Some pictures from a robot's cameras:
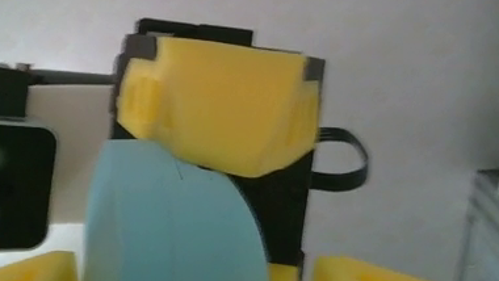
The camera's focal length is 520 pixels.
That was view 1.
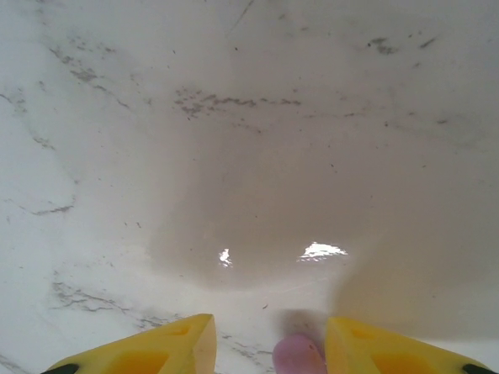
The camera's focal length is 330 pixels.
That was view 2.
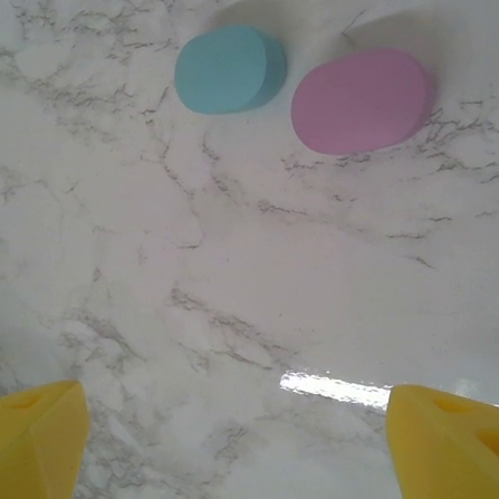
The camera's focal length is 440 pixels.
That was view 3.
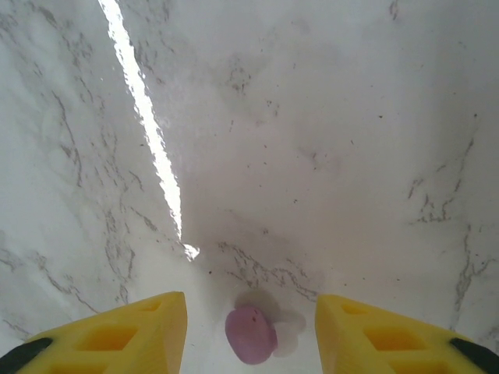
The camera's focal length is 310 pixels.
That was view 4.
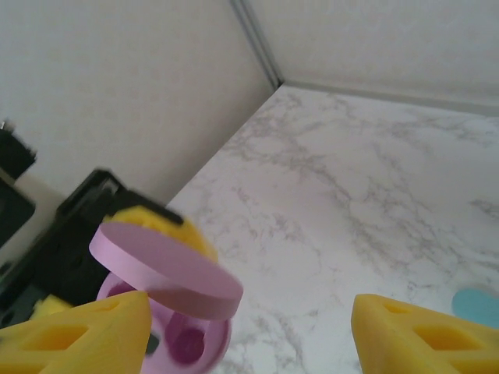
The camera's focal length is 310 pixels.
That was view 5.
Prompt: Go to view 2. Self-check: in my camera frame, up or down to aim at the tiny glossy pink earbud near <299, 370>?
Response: down

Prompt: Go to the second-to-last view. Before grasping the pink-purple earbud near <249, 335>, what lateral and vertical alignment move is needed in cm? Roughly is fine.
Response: left 0 and down 2

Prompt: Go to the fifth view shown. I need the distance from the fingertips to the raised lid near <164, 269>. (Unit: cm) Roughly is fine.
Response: 3

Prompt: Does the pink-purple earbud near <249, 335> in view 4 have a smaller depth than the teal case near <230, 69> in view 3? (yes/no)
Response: Yes.

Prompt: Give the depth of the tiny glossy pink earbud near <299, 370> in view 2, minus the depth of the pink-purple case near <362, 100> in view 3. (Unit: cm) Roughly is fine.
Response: -9

